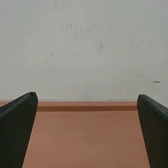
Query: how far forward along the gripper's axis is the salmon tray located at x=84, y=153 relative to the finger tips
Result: Around 1.3 cm to go.
